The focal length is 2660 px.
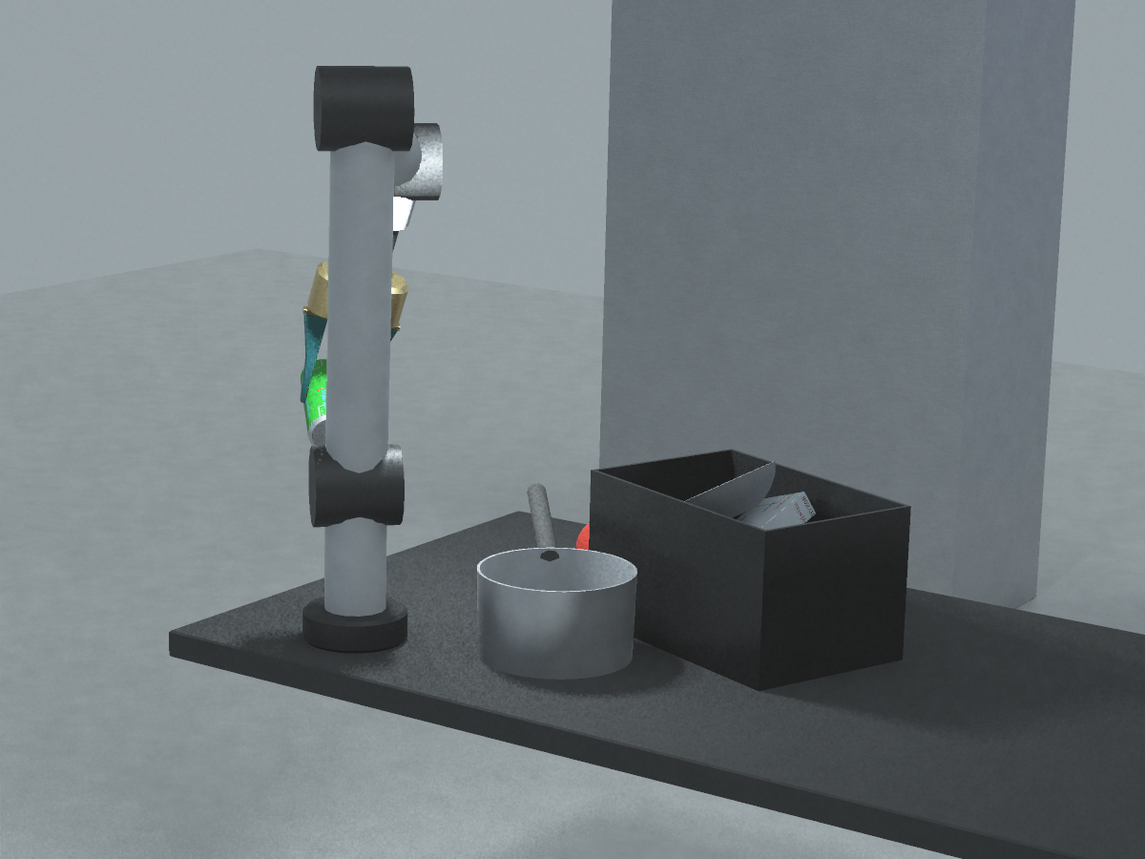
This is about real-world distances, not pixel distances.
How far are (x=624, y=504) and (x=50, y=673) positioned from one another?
2.046 metres

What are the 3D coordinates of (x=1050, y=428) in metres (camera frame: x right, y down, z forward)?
(1.213, -0.004, 6.751)

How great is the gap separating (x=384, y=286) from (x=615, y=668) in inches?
18.34

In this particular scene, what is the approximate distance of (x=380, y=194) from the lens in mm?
2704

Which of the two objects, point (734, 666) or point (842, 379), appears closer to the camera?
point (734, 666)

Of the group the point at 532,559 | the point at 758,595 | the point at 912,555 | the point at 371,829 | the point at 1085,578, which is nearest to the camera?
the point at 758,595

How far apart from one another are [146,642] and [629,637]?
86.97 inches

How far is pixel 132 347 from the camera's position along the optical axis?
7463 millimetres

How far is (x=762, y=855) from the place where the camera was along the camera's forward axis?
3.914m

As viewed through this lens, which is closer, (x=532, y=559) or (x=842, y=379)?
(x=532, y=559)

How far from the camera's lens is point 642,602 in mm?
2879

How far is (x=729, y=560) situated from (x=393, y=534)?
2912 mm

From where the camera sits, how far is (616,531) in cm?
290.3

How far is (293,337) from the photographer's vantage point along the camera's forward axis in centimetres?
766.9

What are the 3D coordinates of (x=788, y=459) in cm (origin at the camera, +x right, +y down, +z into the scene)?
(41.2, 5.7, 506.3)

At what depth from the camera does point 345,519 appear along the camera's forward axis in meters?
2.809

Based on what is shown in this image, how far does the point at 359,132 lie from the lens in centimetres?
266.6
